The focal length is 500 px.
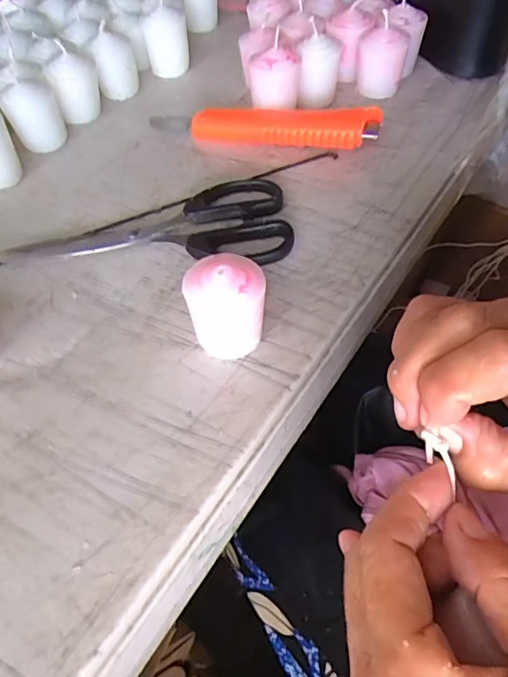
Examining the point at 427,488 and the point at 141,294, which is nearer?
the point at 427,488

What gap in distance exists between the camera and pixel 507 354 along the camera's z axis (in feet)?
0.504

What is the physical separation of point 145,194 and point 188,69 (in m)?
0.195

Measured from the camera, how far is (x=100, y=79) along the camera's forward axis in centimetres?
41.7

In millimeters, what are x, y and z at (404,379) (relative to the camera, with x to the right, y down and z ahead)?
(54, 15, 180)

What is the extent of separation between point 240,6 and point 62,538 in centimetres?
55.7

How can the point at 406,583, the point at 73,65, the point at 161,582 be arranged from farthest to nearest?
the point at 73,65
the point at 161,582
the point at 406,583

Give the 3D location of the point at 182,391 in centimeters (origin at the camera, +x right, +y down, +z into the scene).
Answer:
(-3.5, 2.6, 24.4)

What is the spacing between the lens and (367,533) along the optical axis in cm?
15.7

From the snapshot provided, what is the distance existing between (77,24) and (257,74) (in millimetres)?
175

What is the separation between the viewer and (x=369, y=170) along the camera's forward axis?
1.149 ft

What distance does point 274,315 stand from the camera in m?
0.273

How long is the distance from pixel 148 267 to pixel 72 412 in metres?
0.101

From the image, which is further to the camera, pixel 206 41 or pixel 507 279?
pixel 507 279

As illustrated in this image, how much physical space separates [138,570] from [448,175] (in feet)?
1.032

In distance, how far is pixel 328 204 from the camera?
327 millimetres

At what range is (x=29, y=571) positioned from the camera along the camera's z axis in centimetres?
19.5

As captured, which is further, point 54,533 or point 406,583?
point 54,533

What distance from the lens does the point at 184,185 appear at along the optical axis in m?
0.347

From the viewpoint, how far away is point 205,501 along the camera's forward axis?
0.691ft

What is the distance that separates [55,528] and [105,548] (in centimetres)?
2.3

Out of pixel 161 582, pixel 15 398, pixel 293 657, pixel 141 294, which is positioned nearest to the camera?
pixel 161 582

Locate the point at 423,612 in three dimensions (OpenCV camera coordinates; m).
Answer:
(0.046, 0.075, 0.137)
